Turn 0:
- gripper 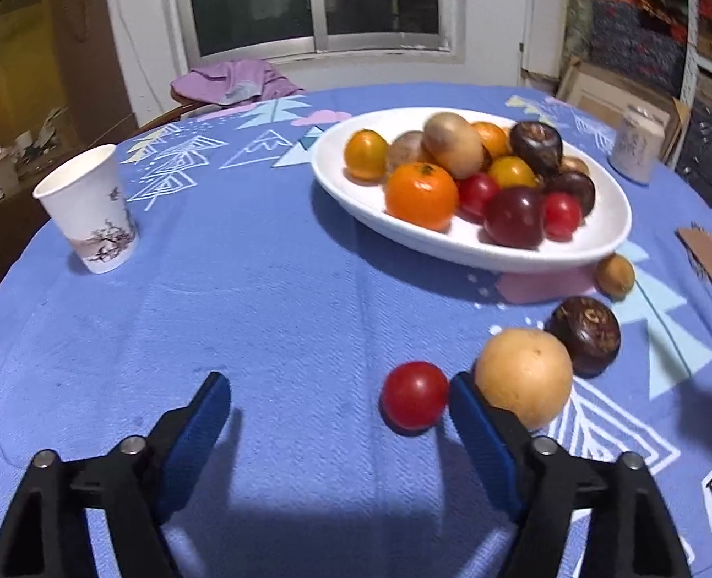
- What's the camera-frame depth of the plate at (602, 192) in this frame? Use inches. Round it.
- about 9 inches
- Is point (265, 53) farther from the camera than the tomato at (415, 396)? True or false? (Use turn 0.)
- true
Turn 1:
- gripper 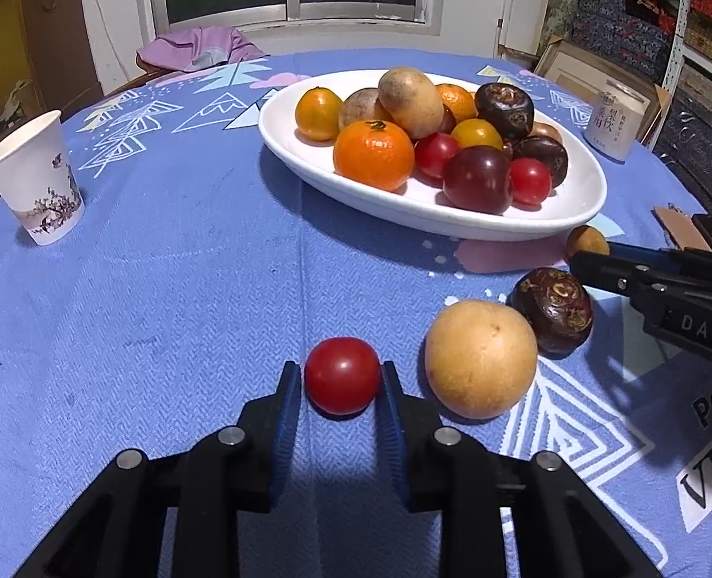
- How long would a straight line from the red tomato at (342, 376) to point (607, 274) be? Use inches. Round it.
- about 5 inches
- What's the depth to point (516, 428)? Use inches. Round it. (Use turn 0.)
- about 3 inches
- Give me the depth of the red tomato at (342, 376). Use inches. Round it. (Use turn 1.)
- about 4 inches
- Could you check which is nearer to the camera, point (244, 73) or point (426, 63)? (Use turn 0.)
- point (244, 73)
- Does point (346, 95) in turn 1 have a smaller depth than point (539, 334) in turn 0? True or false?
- false
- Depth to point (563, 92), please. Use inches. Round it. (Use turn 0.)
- about 45 inches
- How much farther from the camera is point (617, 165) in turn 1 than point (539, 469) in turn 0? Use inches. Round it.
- 9 inches
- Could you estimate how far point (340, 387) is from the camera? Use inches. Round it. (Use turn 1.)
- about 4 inches
